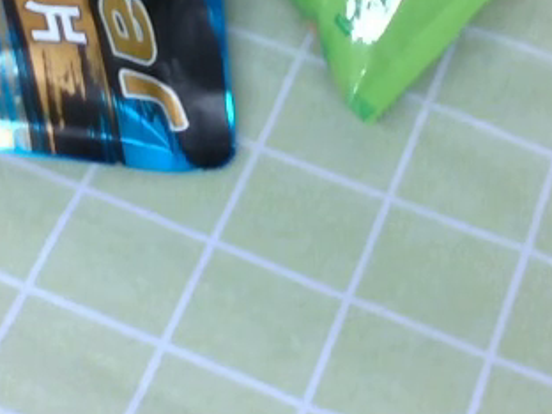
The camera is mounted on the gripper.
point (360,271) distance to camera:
35.6 cm
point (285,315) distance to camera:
34.7 cm
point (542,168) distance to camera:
38.1 cm
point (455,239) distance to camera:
36.5 cm
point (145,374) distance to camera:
33.3 cm
